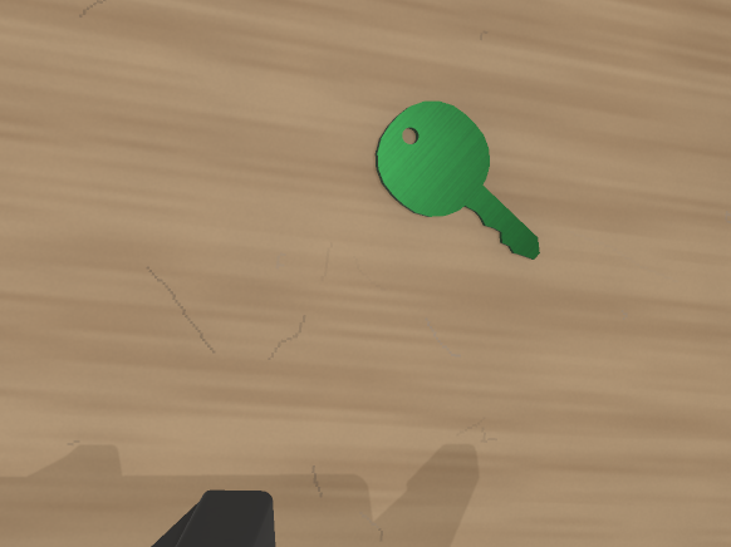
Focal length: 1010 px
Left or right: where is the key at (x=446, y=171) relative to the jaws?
left
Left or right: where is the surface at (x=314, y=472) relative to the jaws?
left
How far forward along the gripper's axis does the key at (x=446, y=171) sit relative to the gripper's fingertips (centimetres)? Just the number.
12.5
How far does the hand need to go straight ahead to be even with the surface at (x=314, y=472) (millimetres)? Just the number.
98
